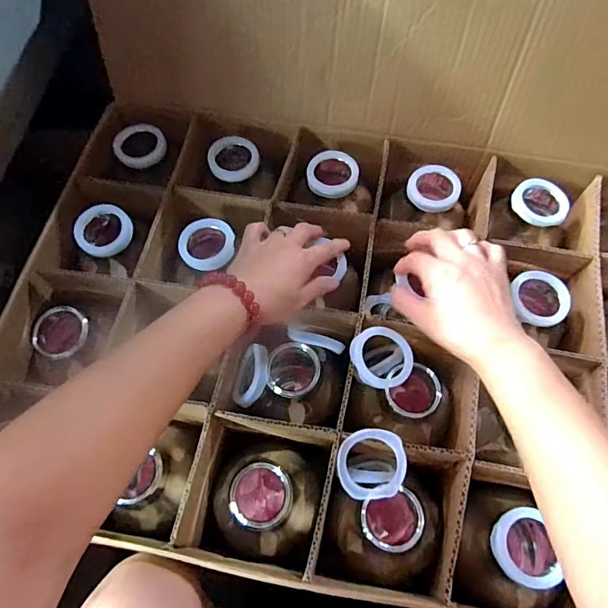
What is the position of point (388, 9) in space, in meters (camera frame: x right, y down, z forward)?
(0.080, -0.277, 0.457)

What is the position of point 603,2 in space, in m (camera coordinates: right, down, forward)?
(0.264, -0.266, 0.429)

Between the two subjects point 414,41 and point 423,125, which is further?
point 423,125

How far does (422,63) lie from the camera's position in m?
0.486

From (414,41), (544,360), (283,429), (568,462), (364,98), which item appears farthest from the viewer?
(364,98)

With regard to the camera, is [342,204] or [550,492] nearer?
[550,492]

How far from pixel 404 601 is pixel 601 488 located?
175mm

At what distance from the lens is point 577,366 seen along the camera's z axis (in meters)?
0.473

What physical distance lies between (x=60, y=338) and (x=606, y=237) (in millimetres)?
583

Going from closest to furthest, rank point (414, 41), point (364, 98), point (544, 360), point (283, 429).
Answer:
point (544, 360) → point (283, 429) → point (414, 41) → point (364, 98)

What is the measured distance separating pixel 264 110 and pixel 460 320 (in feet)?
1.091

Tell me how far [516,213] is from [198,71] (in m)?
0.377

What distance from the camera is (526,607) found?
41.1 cm

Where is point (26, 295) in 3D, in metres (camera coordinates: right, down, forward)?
(-0.276, -0.008, 0.483)

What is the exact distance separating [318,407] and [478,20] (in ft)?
1.306

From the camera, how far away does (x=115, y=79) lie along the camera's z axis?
0.542 meters

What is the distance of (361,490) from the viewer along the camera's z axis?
0.401m

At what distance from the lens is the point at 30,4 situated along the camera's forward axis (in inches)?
22.08

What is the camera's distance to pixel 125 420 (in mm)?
285

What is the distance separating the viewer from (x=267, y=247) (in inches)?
17.52

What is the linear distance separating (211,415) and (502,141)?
41.9cm

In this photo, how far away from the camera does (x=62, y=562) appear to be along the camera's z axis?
0.832 feet
